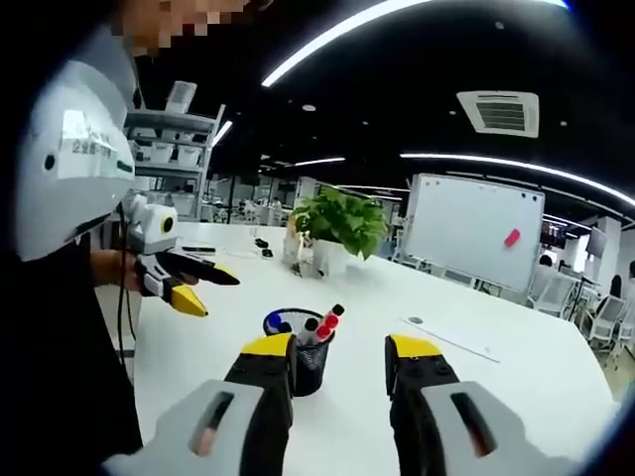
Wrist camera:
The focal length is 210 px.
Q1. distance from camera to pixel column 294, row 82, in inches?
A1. Approx. 95.3 in.

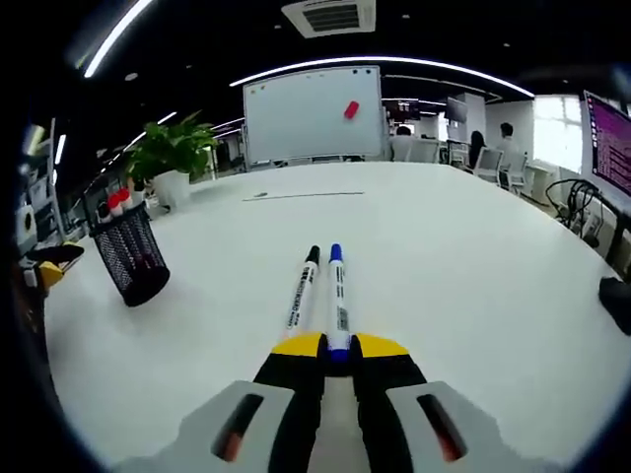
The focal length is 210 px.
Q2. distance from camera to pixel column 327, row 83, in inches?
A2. Approx. 41.1 in.

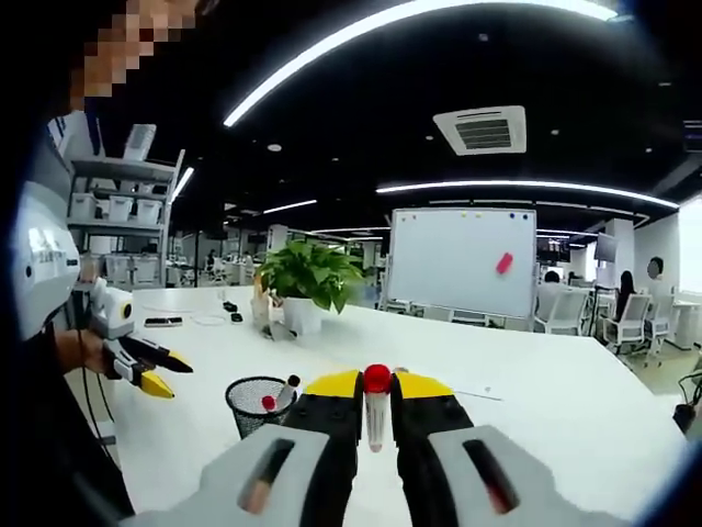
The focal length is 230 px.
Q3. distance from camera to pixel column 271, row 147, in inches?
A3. Approx. 123.1 in.

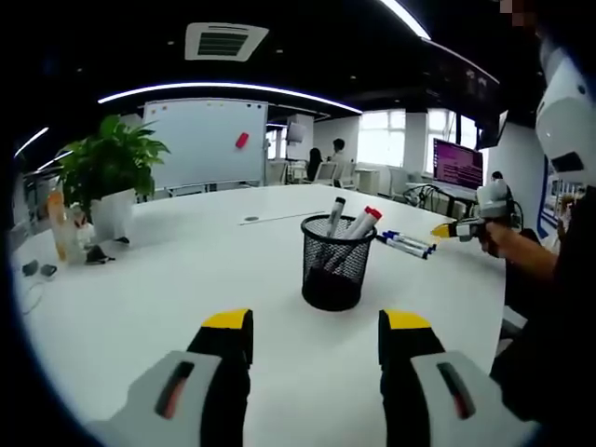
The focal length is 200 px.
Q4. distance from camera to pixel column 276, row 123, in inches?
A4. Approx. 193.7 in.

